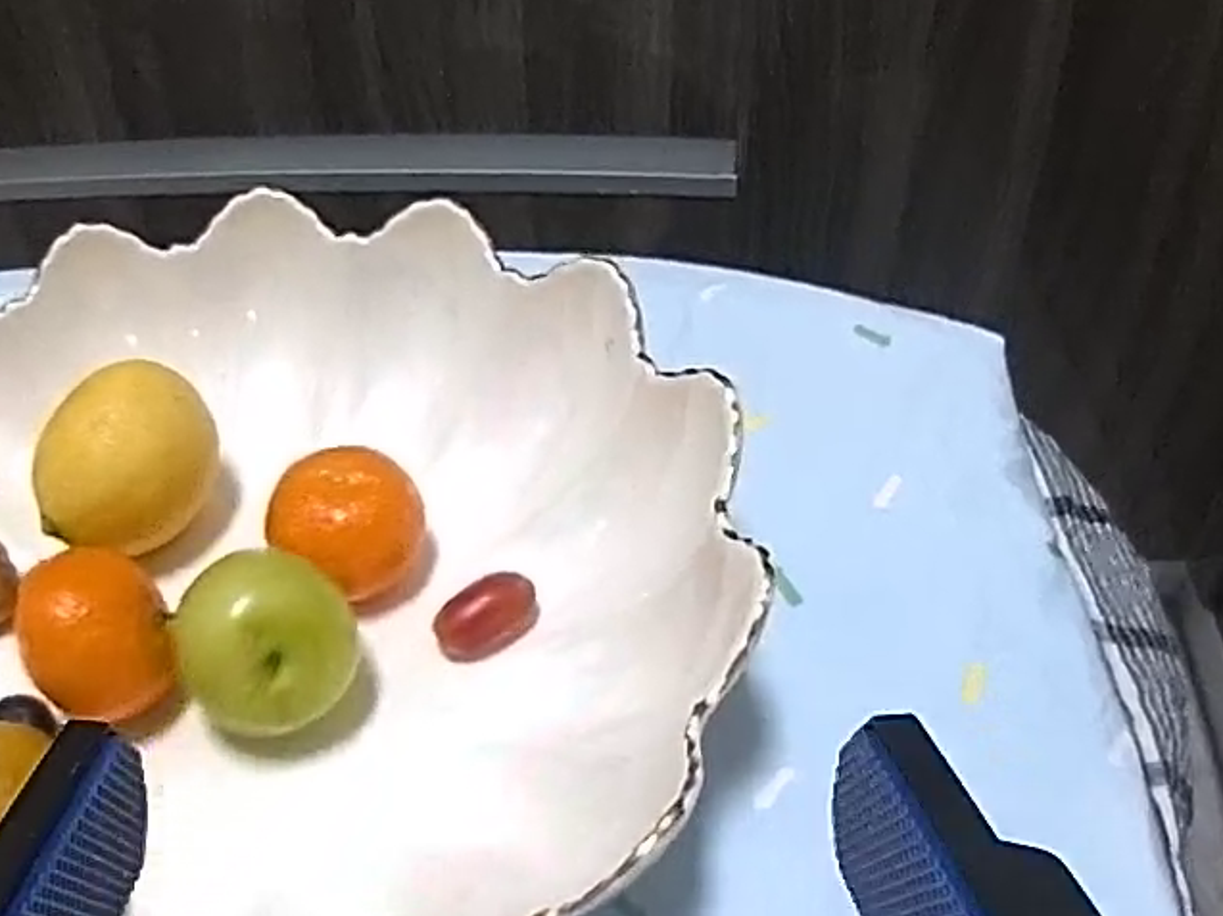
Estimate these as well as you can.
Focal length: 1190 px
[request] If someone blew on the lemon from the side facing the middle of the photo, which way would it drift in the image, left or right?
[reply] left
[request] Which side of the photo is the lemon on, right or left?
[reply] left
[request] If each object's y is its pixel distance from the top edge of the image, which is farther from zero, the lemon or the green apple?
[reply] the green apple
